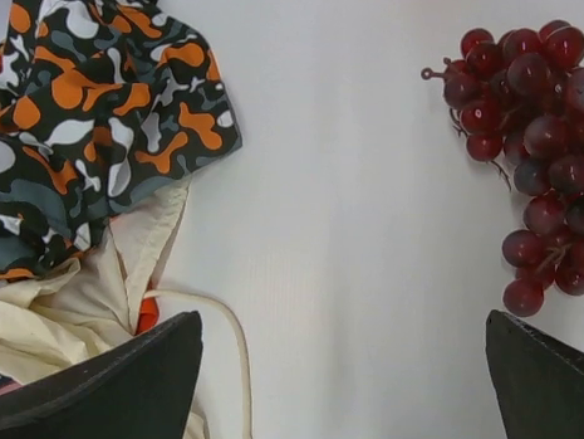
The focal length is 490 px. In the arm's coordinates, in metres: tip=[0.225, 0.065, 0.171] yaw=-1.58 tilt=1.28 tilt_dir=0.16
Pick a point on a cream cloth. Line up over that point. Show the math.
Cream cloth: pixel (99, 292)
Going straight down, the gripper lands at: (478, 380)
Error right in the image ≈ -0.307 m
Error up in the image ≈ 0.088 m
Image right, in the arm's axes = (cos(yaw), sin(yaw)) = (cos(-1.58), sin(-1.58)) = (-0.009, -1.000)
Image up, in the arm's axes = (-sin(yaw), cos(yaw)) = (1.000, -0.009)
Move = error right × image right + error up × image up = -0.307 × (-0.009, -1.000) + 0.088 × (1.000, -0.009) = (0.091, 0.306) m
Target = tip + move = (0.225, 0.065) + (0.091, 0.306) = (0.316, 0.371) m
Length of the move = √(0.091² + 0.306²) = 0.319 m
Already lined up (within 0.02 m)? 0.319 ≥ 0.02, so no
